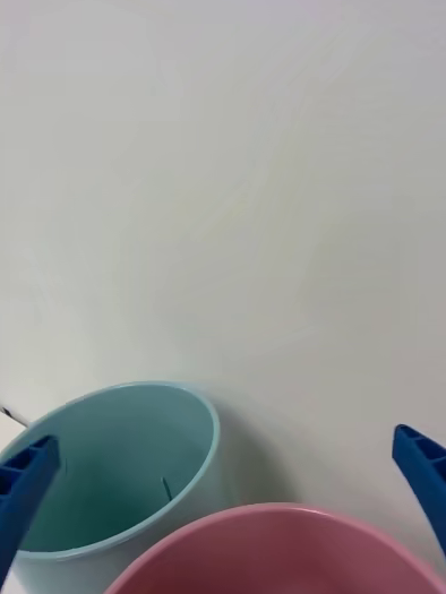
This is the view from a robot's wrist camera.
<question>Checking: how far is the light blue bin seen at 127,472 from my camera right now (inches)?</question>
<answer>15.4 in.</answer>
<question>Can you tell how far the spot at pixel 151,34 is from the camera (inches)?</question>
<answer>10.3 in.</answer>
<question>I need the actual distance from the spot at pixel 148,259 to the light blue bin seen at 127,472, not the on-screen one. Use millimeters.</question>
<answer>193 mm.</answer>
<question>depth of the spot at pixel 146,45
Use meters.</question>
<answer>0.269 m.</answer>
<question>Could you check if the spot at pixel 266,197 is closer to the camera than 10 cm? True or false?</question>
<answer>False.</answer>
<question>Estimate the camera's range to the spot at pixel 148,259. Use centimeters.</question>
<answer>34.9 cm.</answer>
